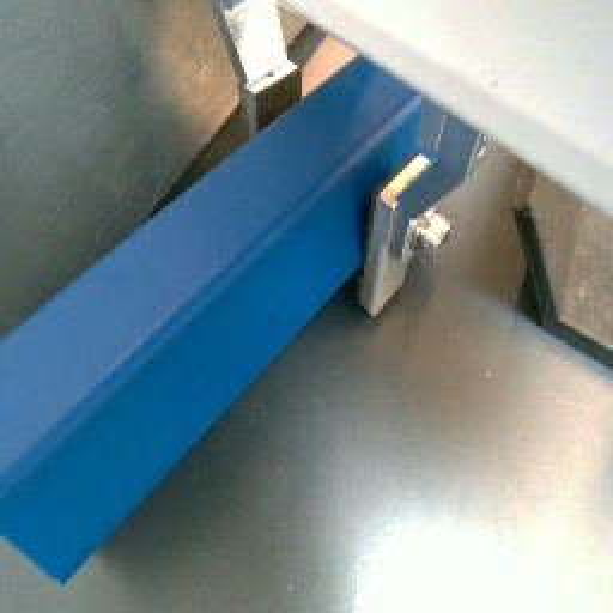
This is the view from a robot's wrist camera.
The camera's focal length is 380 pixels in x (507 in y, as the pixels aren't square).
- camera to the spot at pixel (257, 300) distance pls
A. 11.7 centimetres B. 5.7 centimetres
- A
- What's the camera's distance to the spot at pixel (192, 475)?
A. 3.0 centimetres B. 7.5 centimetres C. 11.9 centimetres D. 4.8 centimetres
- C
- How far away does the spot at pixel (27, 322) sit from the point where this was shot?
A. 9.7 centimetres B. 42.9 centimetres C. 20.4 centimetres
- A
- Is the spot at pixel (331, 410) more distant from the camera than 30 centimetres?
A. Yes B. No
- B
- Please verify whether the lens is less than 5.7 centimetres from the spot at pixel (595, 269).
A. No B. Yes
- A
